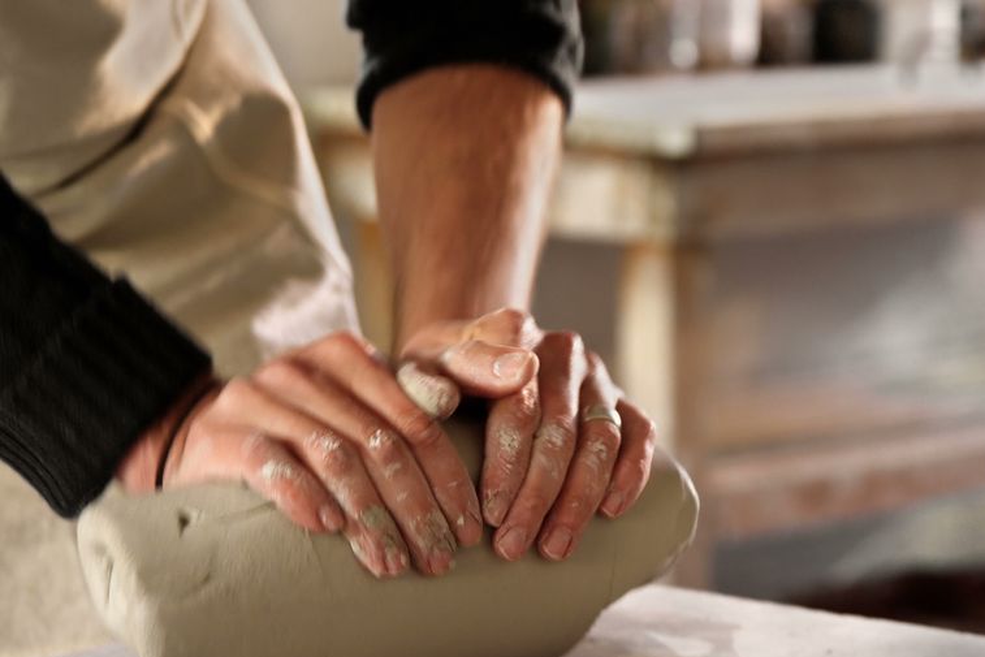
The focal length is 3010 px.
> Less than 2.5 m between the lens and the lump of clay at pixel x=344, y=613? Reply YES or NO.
YES.
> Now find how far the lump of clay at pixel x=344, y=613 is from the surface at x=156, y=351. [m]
The distance is about 0.2 m.
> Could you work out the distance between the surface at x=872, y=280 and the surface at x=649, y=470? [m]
They're about 2.6 m apart.
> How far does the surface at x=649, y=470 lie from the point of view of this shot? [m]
Around 1.7 m.
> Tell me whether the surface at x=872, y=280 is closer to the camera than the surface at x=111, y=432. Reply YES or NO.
NO.
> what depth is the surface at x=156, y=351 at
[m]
I'd say 1.7 m.
